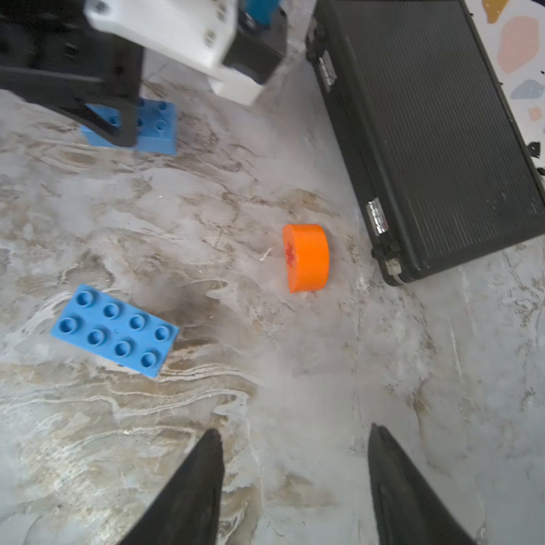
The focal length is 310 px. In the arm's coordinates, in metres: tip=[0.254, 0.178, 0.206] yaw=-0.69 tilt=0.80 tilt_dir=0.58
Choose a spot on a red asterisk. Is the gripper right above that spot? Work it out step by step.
Red asterisk: pixel (291, 256)
Spot straight below the gripper: (236, 394)
Gap right in the picture ≈ 0.042 m
Gap up in the picture ≈ 0.115 m
Picture right, in the arm's axes = (cos(yaw), sin(yaw)) = (cos(-0.69), sin(-0.69)) = (0.771, -0.637)
Picture up, in the arm's axes = (-sin(yaw), cos(yaw)) = (0.637, 0.771)
Move = gap right · picture right + gap up · picture up = 0.042 · (0.771, -0.637) + 0.115 · (0.637, 0.771) = (0.106, 0.062) m
Target = tip + move = (0.254, 0.178) + (0.106, 0.062) = (0.360, 0.240) m
Distance to move = √(0.106² + 0.062²) = 0.123 m
Lined up (within 0.02 m)? 0.123 ≥ 0.02, so no
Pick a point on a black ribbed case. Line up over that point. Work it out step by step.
Black ribbed case: pixel (433, 135)
Spot straight below the gripper: (236, 394)
Gap right in the picture ≈ 0.181 m
Gap up in the picture ≈ 0.238 m
Picture right, in the arm's axes = (cos(yaw), sin(yaw)) = (cos(-0.69), sin(-0.69)) = (0.771, -0.637)
Picture up, in the arm's axes = (-sin(yaw), cos(yaw)) = (0.637, 0.771)
Move = gap right · picture right + gap up · picture up = 0.181 · (0.771, -0.637) + 0.238 · (0.637, 0.771) = (0.291, 0.068) m
Target = tip + move = (0.254, 0.178) + (0.291, 0.068) = (0.545, 0.246) m
Distance to move = √(0.291² + 0.068²) = 0.299 m
Lined up before moving (within 0.02 m)? 0.299 ≥ 0.02, so no
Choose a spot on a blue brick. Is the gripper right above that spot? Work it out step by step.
Blue brick: pixel (114, 329)
Spot straight below the gripper: (236, 394)
Gap right in the picture ≈ -0.084 m
Gap up in the picture ≈ 0.041 m
Picture right, in the arm's axes = (cos(yaw), sin(yaw)) = (cos(-0.69), sin(-0.69)) = (0.771, -0.637)
Picture up, in the arm's axes = (-sin(yaw), cos(yaw)) = (0.637, 0.771)
Move = gap right · picture right + gap up · picture up = -0.084 · (0.771, -0.637) + 0.041 · (0.637, 0.771) = (-0.039, 0.085) m
Target = tip + move = (0.254, 0.178) + (-0.039, 0.085) = (0.215, 0.263) m
Distance to move = √((-0.039)² + 0.085²) = 0.094 m
Lined up (within 0.02 m)? 0.094 ≥ 0.02, so no
